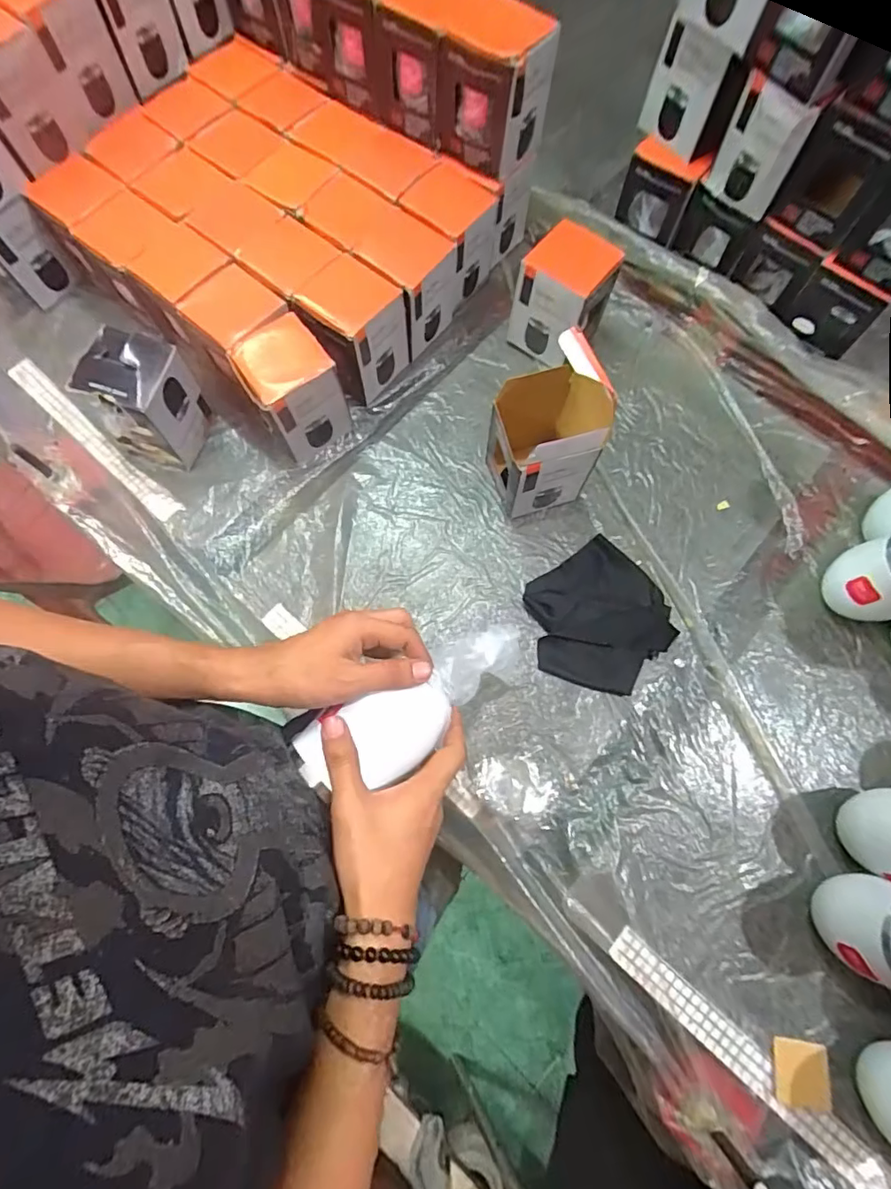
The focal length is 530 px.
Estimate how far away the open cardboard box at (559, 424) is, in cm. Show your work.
Endpoints: (564, 331), (562, 505)
Real size ~ 18.6 cm
Size in the image = sqrt((564 - 562)**2 + (505 - 331)**2) = 174 px
Depth = focal length * real size / size in the image = 530 * 18.6 / 174 = 56.7 cm
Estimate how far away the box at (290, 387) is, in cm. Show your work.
Endpoints: (259, 329), (334, 443)
Real size ~ 16.2 cm
Size in the image = sqrt((334 - 259)**2 + (443 - 329)**2) = 136 px
Depth = focal length * real size / size in the image = 530 * 16.2 / 136 = 63.1 cm
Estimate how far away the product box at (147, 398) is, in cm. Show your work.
Endpoints: (92, 341), (201, 451)
Real size ~ 18.2 cm
Size in the image = sqrt((201 - 92)**2 + (451 - 341)**2) = 155 px
Depth = focal length * real size / size in the image = 530 * 18.2 / 155 = 62.2 cm
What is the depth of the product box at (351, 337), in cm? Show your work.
Endpoints: (324, 266), (395, 381)
Real size ~ 16.8 cm
Size in the image = sqrt((395 - 324)**2 + (381 - 266)**2) = 135 px
Depth = focal length * real size / size in the image = 530 * 16.8 / 135 = 66.0 cm
